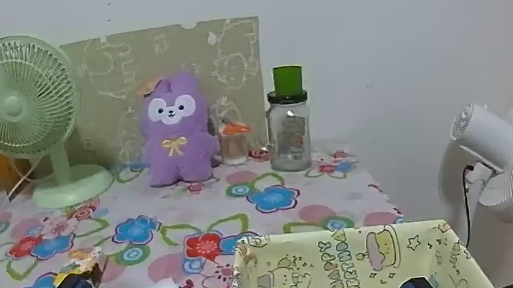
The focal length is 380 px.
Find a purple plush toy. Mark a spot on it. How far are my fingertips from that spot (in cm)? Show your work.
Where the fingertips would meet: pixel (247, 279), depth ≈ 12.9 cm
Purple plush toy: pixel (180, 148), depth ≈ 67.0 cm
Ahead = object depth - fingertip depth = 67.0 - 12.9 = 54.1 cm
Right of the fingertips ≈ -11.5 cm
Down from the fingertips ≈ -8.3 cm
Straight-line distance = √(ahead² + right² + down²) = √(54.1² + (-11.5)² + (-8.3)²) = 55.9 cm
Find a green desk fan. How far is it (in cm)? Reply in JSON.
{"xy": [23, 95], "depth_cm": 51.9}
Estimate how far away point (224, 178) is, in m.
0.69
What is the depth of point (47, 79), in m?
0.53
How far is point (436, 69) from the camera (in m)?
0.77
